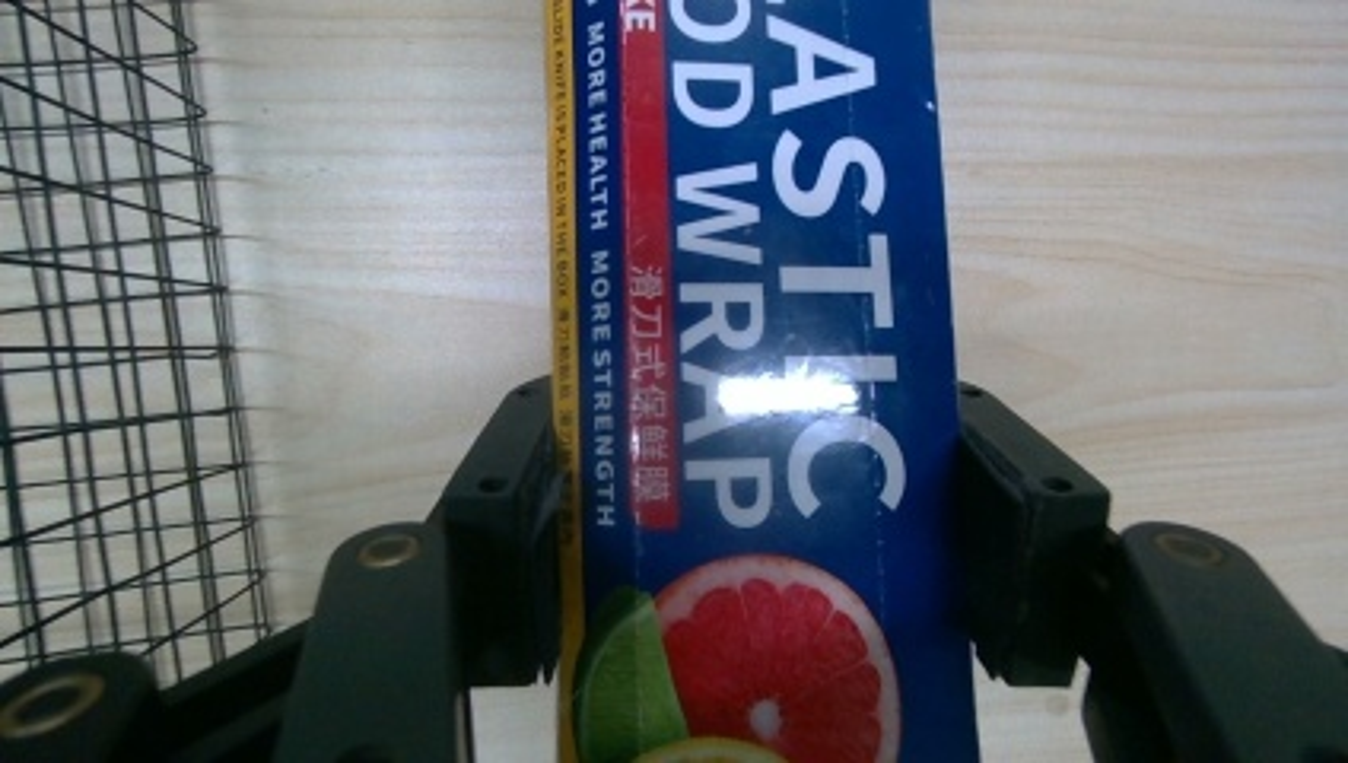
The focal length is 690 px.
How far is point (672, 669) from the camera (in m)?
0.076
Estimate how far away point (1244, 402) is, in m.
0.181
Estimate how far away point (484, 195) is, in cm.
16.0
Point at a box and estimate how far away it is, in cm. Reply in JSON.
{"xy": [764, 643], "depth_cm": 7.8}
